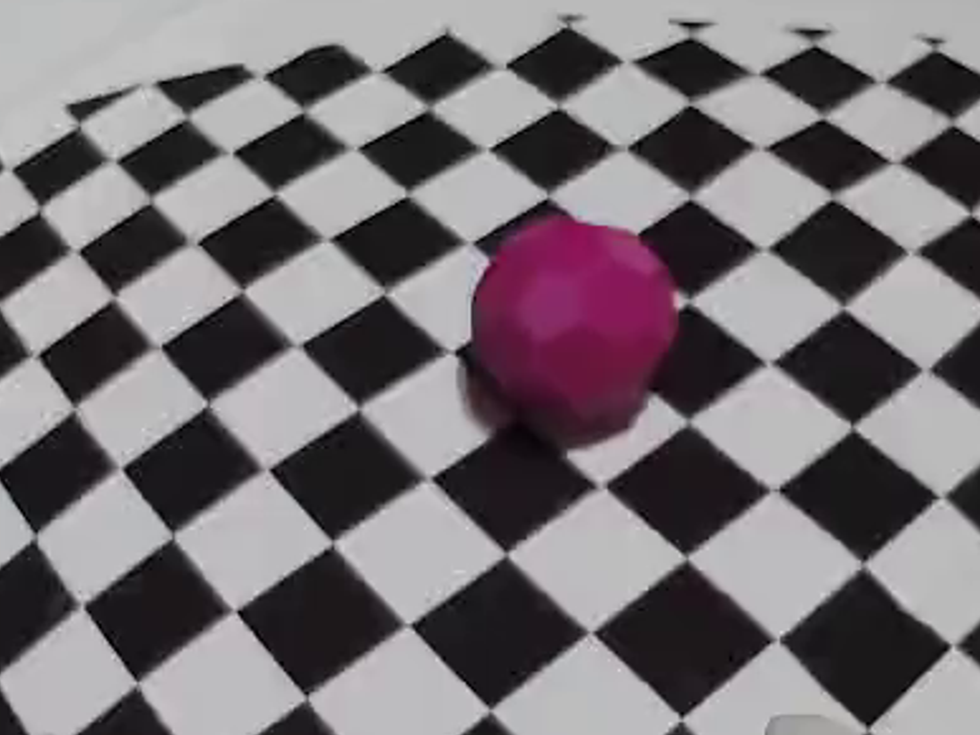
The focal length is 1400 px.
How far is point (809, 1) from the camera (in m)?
0.309
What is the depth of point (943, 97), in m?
0.288
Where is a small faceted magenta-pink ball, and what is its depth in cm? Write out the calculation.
Position in the image: (573, 300)
Edges: (524, 411), (619, 229)
Span in the image = √((619 − 524)² + (411 − 229)²) = 205 px
Actual span ≈ 3.3 cm
Depth = focal length × actual span ÷ span in the image = 1400 × 3.3 ÷ 205 = 22.5 cm
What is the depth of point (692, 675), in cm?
20.9
